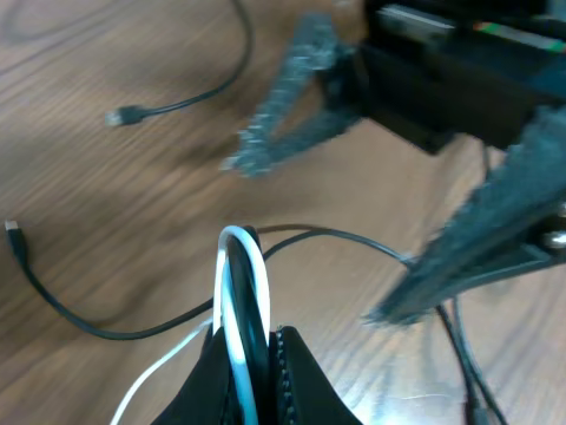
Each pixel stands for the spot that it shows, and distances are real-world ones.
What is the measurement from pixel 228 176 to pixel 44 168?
14.7 cm

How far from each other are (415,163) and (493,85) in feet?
0.76

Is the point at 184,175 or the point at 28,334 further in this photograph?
the point at 184,175

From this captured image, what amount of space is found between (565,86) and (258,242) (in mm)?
221

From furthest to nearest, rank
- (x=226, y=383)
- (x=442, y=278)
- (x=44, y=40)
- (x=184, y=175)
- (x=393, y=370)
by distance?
(x=44, y=40) > (x=184, y=175) > (x=393, y=370) > (x=442, y=278) > (x=226, y=383)

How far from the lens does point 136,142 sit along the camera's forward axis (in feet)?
1.03

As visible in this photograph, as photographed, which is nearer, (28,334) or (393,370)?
(28,334)

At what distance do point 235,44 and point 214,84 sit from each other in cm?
5.3

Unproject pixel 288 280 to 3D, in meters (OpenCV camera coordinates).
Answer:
(0.004, 0.052, 0.297)

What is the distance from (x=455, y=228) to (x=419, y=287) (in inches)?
0.84

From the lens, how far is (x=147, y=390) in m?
0.25

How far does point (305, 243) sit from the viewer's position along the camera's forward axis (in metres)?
0.31

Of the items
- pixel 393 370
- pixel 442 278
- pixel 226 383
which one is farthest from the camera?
pixel 393 370

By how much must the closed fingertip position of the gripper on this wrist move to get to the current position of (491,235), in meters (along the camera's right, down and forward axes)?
(0.068, -0.027, 0.022)

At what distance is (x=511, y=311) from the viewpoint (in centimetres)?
32.3

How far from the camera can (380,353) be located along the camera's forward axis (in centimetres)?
29.0

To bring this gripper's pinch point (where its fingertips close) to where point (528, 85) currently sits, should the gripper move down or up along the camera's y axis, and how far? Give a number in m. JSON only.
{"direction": "up", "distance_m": 0.072}

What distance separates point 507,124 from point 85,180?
0.931ft

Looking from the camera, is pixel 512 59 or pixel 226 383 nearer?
pixel 226 383

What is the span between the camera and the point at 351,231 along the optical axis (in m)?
0.32

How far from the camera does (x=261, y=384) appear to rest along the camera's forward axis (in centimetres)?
7.8

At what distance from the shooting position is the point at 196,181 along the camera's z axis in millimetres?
313

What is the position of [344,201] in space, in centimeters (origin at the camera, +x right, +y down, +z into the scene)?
(5.2, -1.0, 33.1)

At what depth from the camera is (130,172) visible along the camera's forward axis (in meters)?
0.30

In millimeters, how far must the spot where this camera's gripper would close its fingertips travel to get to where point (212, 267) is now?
201

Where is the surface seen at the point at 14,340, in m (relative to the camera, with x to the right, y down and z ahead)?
(-0.182, 0.087, 0.247)

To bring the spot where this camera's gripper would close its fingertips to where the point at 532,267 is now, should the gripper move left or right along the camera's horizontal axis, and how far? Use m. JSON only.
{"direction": "right", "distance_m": 0.095}
